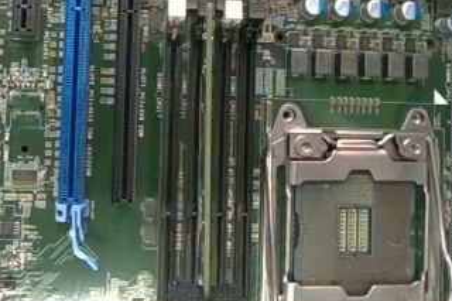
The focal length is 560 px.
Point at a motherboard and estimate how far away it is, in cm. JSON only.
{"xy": [115, 108], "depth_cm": 22.5}
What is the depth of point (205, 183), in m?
0.226
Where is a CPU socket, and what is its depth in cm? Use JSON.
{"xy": [353, 232], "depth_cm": 23.0}
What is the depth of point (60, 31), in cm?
22.6
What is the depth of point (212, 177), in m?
0.226
